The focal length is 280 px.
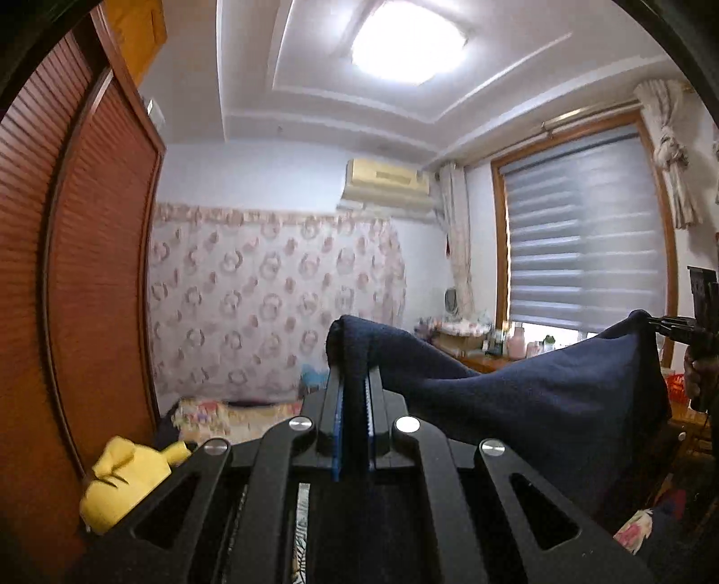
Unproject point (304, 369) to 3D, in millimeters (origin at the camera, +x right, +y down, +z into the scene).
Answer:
(-435, 588, 2238)

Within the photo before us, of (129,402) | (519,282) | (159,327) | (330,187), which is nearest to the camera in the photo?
(129,402)

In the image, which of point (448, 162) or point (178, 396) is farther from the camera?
point (448, 162)

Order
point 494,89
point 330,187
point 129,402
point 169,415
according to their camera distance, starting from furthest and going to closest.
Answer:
point 330,187 > point 494,89 > point 169,415 > point 129,402

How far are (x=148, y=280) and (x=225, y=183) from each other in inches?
39.48

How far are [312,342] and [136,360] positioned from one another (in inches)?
58.75

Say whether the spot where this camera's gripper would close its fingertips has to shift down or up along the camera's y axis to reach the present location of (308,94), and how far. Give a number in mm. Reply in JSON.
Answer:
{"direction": "up", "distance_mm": 1493}

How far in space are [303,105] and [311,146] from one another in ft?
1.719

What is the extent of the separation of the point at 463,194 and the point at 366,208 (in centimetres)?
93.0

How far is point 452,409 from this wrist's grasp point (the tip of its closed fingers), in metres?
0.059

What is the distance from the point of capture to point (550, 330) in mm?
1676

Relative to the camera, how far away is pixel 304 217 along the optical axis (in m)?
2.188

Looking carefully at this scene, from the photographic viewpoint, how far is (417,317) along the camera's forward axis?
263.8cm

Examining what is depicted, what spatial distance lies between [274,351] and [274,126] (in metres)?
1.866

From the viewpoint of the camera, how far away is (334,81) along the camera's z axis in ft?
4.756

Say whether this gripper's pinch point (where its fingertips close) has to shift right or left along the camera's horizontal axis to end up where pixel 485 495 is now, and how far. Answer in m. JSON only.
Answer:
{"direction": "right", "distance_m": 0.033}

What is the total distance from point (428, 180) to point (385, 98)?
3.324 feet

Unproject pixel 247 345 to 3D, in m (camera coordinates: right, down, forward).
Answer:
(-0.867, 0.365, 2.051)

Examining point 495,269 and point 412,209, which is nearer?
point 495,269

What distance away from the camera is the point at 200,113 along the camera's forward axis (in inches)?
57.82

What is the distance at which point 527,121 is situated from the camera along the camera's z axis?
57.55 inches

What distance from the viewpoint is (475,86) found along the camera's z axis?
4.458 ft

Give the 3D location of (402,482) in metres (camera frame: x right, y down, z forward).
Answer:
(0.013, 0.051, 0.064)

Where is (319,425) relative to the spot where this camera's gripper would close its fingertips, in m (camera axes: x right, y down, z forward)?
(-0.011, 0.004, -0.052)

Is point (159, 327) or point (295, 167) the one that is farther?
point (295, 167)

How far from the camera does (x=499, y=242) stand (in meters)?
2.069

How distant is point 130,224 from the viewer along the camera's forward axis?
0.792 metres
